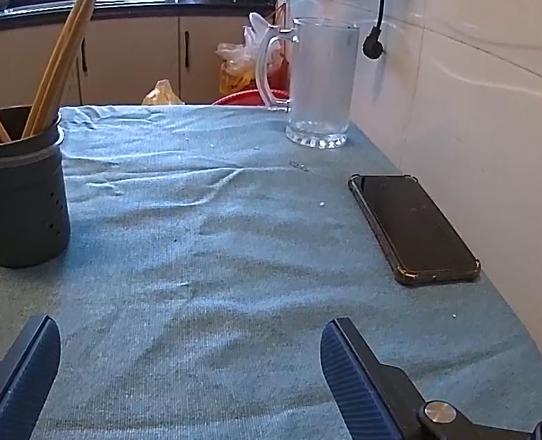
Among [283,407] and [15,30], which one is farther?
[15,30]

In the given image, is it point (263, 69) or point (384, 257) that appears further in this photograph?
point (263, 69)

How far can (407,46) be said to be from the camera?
0.64 metres

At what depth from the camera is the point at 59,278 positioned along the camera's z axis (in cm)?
27.8

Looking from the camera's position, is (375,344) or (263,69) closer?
(375,344)

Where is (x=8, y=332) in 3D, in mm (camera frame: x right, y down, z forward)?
(-160, 73, 228)

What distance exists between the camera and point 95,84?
1403 millimetres

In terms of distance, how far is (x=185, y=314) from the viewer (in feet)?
0.88

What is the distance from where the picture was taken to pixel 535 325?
403 millimetres

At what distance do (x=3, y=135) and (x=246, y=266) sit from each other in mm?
207

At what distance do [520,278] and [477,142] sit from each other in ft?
0.58

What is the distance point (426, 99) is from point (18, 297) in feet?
1.92

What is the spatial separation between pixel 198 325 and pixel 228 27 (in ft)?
4.44

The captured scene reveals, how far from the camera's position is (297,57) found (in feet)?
1.61

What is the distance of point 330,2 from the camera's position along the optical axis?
0.92 meters

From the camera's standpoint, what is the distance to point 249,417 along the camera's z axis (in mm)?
210

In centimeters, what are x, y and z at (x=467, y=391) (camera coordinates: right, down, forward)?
(12.4, 10.3, 23.4)

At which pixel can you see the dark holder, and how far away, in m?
(19,189), 0.249 m
